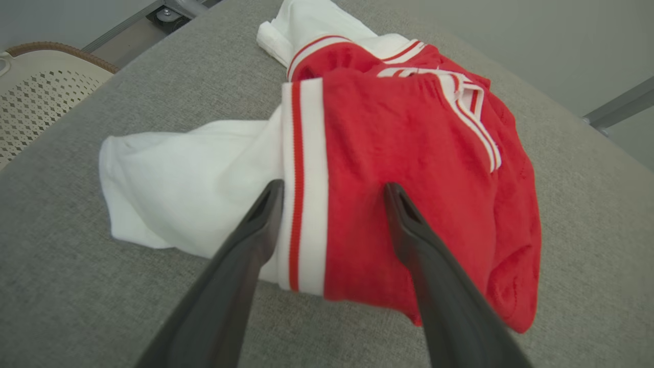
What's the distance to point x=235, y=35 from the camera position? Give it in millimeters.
194 mm.
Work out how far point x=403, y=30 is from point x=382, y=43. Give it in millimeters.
65 mm.
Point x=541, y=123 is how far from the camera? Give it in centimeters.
23.3 cm.
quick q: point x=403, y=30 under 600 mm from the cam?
Yes.
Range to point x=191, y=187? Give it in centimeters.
9.2 cm.
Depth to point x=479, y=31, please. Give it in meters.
0.451 m.
